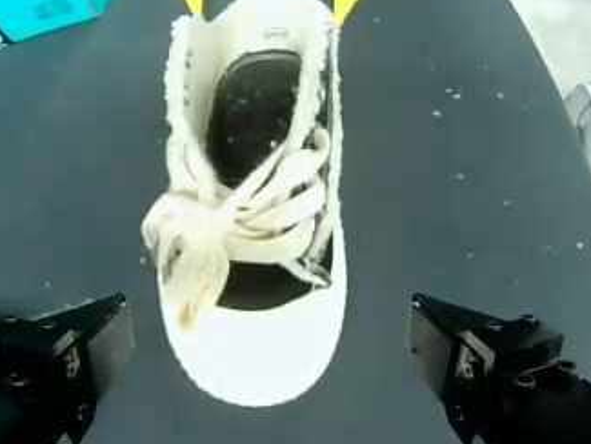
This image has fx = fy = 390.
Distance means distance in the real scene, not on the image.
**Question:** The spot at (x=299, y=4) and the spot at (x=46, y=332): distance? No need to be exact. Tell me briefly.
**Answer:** Looks like 10 inches.

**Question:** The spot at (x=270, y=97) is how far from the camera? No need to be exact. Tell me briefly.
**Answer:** Approximately 7 inches.

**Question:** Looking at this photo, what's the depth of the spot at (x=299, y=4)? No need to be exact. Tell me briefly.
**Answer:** Looks like 9 inches.

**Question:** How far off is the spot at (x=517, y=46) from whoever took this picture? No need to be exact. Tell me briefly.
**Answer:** 10 inches, roughly.

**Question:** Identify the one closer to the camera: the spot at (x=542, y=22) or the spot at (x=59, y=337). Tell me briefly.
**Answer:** That would be the spot at (x=59, y=337).

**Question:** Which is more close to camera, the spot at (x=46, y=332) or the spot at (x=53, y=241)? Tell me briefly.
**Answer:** That's the spot at (x=46, y=332).

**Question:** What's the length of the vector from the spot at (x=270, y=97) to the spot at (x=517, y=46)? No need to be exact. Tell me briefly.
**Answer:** Close to 10 inches.

